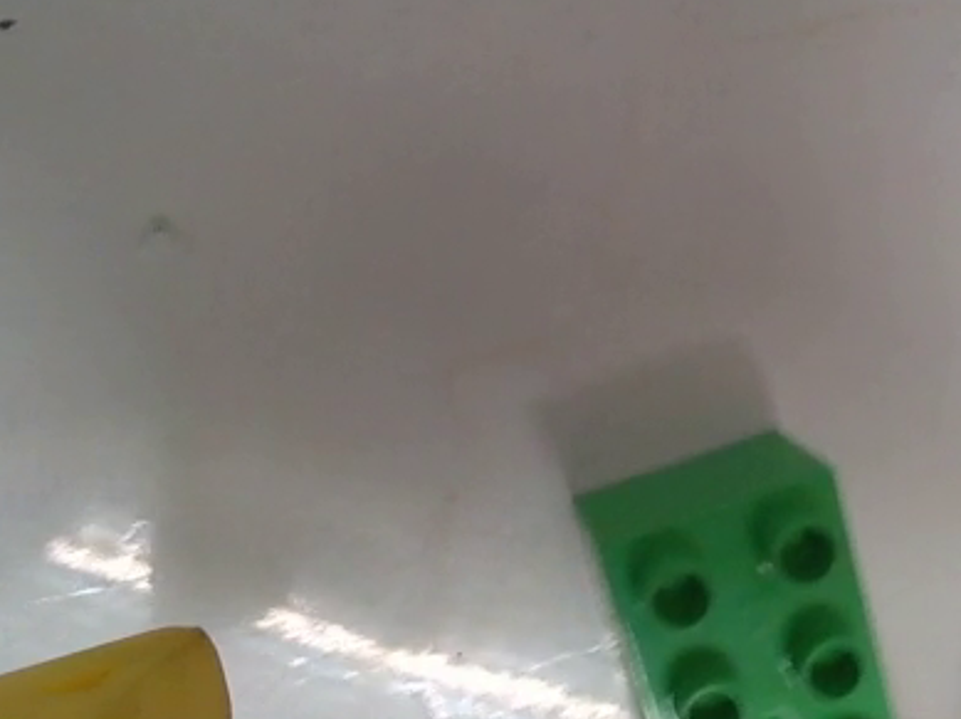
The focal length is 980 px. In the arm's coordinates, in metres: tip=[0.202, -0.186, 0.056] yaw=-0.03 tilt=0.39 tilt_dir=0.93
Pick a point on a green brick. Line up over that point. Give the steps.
Green brick: pixel (725, 552)
Where the gripper would land: (536, 530)
Offset right in the picture ≈ 0.020 m
Offset up in the picture ≈ 0.002 m
Picture right, in the arm's axes = (cos(yaw), sin(yaw)) = (cos(-0.03), sin(-0.03)) = (1.000, -0.030)
Picture up, in the arm's axes = (-sin(yaw), cos(yaw)) = (0.030, 1.000)
Move = offset right × picture right + offset up × picture up = 0.020 × (1.000, -0.030) + 0.002 × (0.030, 1.000) = (0.020, 0.001) m
New position = tip + move = (0.202, -0.186) + (0.020, 0.001) = (0.222, -0.185) m
Length of the move = √(0.020² + 0.001²) = 0.02002 m
Lined up already (within 0.02 m)? 0.02002 ≥ 0.02, so no
